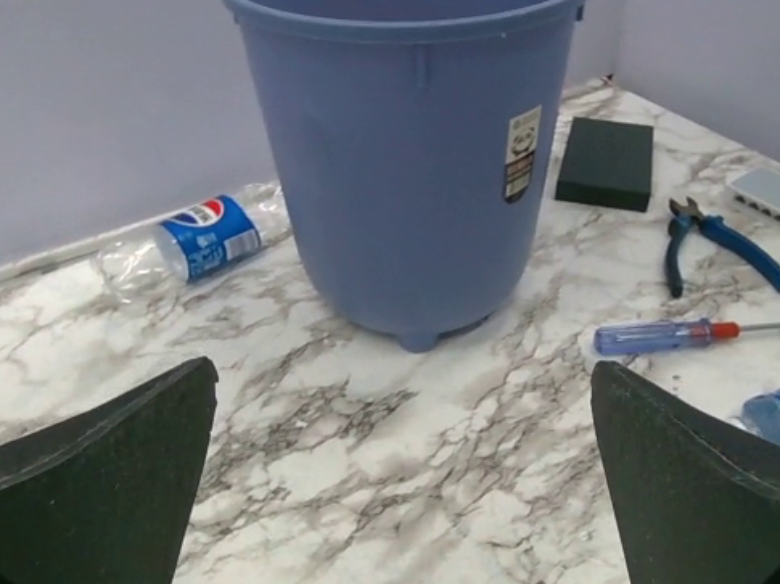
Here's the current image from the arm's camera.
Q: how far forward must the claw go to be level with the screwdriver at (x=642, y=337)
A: roughly 0.226 m
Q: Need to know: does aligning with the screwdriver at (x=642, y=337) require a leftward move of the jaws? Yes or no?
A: no
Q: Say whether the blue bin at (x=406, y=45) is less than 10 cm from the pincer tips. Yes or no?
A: no
